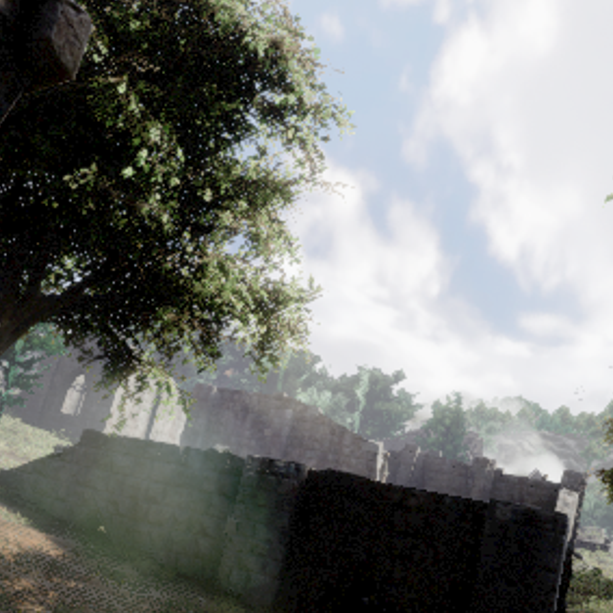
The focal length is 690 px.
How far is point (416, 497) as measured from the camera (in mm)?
13107

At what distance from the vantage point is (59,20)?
12.3ft

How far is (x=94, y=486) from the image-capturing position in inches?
618

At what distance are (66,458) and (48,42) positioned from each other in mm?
14321

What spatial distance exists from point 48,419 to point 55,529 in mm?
27821

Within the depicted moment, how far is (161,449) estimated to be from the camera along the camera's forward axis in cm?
1546

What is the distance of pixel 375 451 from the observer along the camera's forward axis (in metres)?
34.2

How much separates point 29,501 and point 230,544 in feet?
19.0

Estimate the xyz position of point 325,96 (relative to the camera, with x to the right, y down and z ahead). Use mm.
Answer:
(236, -2896, 10697)

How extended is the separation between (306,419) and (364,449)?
12.0ft

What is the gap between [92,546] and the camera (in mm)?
13847

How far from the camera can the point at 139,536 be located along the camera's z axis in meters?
14.8

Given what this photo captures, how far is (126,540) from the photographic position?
14844mm

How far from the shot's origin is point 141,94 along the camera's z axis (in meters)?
9.59

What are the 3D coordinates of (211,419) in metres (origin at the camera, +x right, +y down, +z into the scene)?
(-5.41, 6.56, 38.14)

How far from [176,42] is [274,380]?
70.3 meters

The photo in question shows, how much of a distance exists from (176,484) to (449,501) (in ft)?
19.7

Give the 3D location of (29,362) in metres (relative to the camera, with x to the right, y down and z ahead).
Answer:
(-12.35, 2.66, 29.96)
